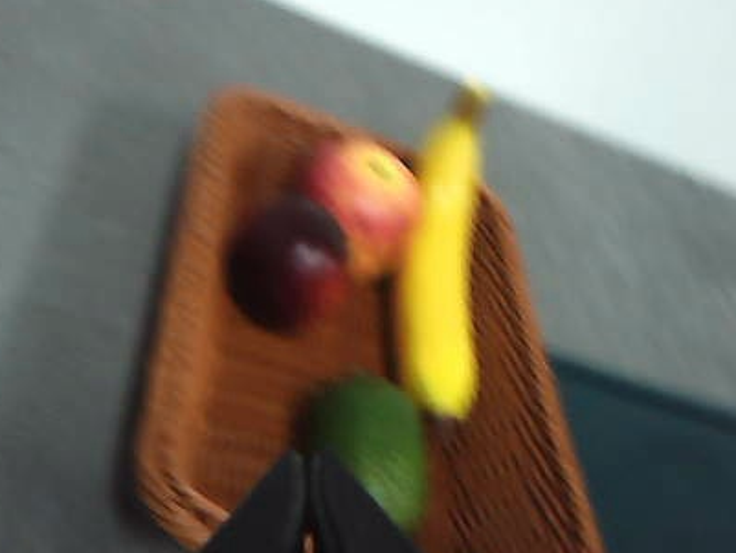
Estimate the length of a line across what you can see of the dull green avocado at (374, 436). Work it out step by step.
Real size ≈ 5.8 cm
Edge pixels: (320, 393), (427, 479)
Size in the image = √((427 - 320)² + (479 - 393)²) = 137 px
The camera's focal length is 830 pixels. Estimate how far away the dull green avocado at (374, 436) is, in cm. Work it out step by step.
Distance from the camera = focal length × real size / size in the image = 830 × 5.8 / 137 = 35.1 cm
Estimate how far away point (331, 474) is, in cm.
11.2
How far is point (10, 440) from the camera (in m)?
0.336
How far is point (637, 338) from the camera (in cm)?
60.0
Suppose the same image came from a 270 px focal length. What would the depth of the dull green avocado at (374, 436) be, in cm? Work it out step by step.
Distance from the camera = focal length × real size / size in the image = 270 × 5.8 / 137 = 11.4 cm
